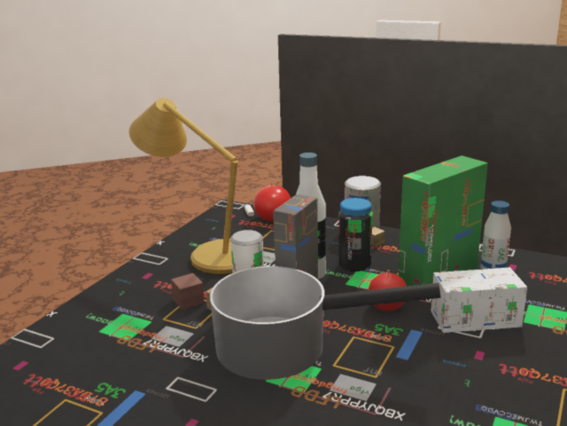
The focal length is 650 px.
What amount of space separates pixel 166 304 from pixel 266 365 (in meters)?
0.282

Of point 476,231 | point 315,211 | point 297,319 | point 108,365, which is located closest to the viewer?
point 297,319

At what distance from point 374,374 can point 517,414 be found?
198 mm

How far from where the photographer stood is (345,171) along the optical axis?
1.786 meters

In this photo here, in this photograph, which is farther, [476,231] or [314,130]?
[314,130]

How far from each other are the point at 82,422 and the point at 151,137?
642 millimetres

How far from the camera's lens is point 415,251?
110.9 centimetres

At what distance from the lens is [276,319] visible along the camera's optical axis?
106.8cm

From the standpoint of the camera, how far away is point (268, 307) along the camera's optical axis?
42.19 inches

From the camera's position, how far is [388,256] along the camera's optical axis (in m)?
1.275

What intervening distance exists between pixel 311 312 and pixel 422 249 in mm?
275

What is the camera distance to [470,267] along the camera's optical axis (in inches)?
47.20

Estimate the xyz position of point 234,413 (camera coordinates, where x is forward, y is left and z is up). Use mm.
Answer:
(867, 66, -266)

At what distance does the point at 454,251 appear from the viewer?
3.772ft

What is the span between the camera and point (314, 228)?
1083mm

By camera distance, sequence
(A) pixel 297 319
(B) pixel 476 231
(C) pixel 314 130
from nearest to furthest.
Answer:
(A) pixel 297 319, (B) pixel 476 231, (C) pixel 314 130

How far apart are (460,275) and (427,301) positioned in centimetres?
9.5

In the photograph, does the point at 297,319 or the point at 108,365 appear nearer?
the point at 297,319

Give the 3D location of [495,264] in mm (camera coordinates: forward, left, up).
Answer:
(1159, -378, -91)

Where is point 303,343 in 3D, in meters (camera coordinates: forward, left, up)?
(0.926, -0.028, -0.185)

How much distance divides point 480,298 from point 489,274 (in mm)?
57

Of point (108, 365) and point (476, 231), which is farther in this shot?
point (476, 231)

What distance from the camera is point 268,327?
89.4 cm
